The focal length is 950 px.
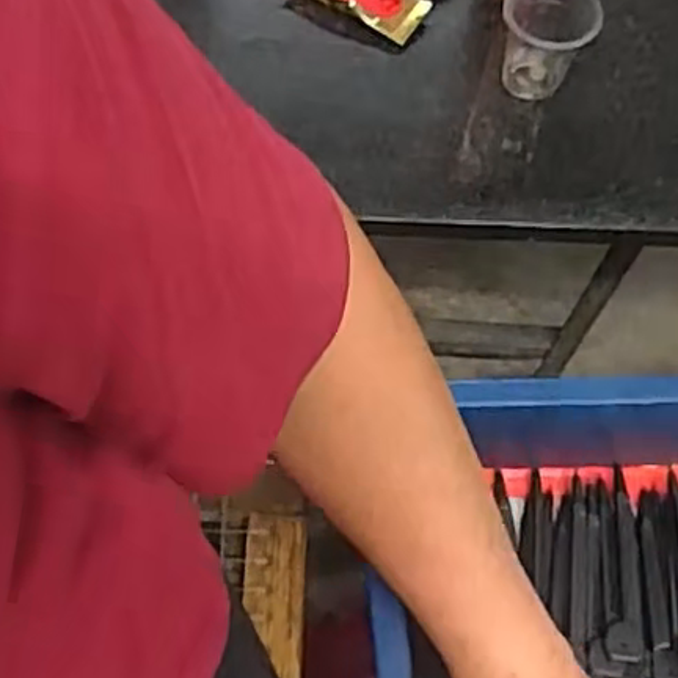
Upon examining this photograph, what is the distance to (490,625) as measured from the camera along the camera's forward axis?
34.6cm

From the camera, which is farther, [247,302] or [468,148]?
[468,148]

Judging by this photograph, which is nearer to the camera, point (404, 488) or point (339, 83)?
point (404, 488)

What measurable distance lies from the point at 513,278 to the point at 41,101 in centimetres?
98.2

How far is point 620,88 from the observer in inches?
23.17

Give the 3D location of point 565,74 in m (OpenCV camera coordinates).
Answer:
(0.130, -0.153, 0.579)

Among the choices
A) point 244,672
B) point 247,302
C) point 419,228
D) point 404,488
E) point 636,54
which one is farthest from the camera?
point 636,54

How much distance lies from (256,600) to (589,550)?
168 millimetres

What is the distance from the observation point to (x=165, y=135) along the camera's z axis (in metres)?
0.216

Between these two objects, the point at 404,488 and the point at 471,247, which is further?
the point at 471,247

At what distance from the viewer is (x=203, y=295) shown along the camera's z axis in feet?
0.771

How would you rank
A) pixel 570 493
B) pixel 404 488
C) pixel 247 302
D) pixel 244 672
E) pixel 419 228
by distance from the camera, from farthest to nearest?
1. pixel 419 228
2. pixel 570 493
3. pixel 244 672
4. pixel 404 488
5. pixel 247 302

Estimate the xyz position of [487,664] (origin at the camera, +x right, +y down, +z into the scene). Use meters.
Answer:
(0.054, 0.120, 0.351)

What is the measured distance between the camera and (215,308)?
0.790ft

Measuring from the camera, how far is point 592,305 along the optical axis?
857 mm

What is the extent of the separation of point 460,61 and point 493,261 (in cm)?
53.2

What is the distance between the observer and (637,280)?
1.141 metres

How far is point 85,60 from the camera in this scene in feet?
0.586

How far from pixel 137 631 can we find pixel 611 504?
26.1cm

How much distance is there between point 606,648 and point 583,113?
302 millimetres

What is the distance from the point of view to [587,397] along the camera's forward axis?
45.4 centimetres

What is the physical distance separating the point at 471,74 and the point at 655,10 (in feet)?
0.433

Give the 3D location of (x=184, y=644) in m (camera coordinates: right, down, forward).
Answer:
(-0.061, 0.120, 0.363)
